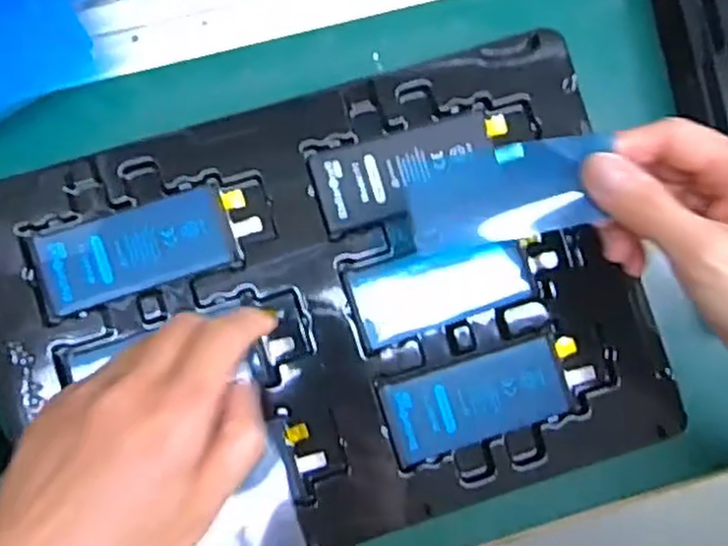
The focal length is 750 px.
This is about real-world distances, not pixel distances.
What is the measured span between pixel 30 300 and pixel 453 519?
244 millimetres

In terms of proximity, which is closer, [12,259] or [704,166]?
[704,166]

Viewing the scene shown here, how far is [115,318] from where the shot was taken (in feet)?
1.238

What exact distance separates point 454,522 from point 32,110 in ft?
1.030

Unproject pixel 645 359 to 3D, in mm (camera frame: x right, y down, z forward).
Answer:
(151, 46, 401)

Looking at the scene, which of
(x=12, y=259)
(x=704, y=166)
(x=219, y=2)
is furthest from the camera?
(x=219, y=2)

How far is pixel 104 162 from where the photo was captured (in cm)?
38.2

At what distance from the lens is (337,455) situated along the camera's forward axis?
38.2 cm

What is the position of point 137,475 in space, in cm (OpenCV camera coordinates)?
(-7.7, 6.9, 25.2)

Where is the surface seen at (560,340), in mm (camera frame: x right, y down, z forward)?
(105, 36, 400)

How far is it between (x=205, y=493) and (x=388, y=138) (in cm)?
21.1

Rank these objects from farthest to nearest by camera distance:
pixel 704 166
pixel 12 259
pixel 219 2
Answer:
1. pixel 219 2
2. pixel 12 259
3. pixel 704 166

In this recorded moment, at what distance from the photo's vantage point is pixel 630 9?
435 mm

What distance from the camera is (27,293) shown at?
37.3cm

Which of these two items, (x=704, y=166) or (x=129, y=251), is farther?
(x=129, y=251)

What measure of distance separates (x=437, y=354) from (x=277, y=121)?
148 millimetres

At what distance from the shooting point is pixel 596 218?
32.9 centimetres

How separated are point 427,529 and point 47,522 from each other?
8.27 inches

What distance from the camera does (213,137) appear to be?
38.5 centimetres

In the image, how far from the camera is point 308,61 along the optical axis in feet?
1.362

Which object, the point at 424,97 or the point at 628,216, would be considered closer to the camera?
the point at 628,216

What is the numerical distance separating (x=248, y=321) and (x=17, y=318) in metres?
0.146

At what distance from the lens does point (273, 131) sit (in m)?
0.391
